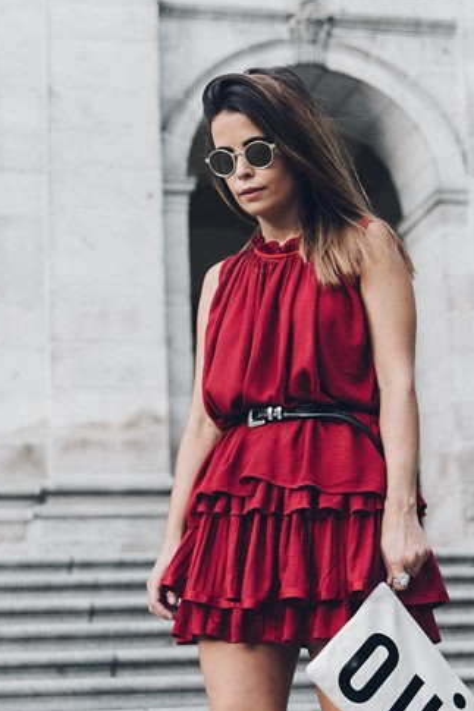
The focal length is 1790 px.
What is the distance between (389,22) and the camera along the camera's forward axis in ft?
53.5

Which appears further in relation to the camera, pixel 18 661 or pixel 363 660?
pixel 18 661

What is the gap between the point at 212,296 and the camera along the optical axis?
4.40 meters

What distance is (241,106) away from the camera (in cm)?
418

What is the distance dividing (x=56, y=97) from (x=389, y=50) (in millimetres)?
3158

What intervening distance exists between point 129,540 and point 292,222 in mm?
10220

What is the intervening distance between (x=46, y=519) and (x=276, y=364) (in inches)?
406

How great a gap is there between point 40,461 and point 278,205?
1061cm

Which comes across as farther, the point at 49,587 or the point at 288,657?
the point at 49,587

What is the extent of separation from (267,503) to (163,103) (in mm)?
11952

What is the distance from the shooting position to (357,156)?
1789 centimetres

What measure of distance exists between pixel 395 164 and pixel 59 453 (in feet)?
14.8

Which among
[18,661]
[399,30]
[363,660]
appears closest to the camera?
[363,660]

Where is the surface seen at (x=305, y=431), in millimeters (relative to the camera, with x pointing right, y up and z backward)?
(158, -175, -4095)

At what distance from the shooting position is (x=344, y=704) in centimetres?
379

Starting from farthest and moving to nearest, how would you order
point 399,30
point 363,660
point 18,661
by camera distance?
point 399,30 → point 18,661 → point 363,660

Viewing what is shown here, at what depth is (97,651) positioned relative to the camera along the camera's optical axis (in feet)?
33.0

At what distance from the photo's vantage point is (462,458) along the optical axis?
51.3 ft

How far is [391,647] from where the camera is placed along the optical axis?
385 cm

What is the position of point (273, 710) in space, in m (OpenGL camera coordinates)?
(0.08, -0.79, -3.98)

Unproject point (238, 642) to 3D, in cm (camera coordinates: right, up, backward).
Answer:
(0, -64, -397)

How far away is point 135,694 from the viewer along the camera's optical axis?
9.59 meters
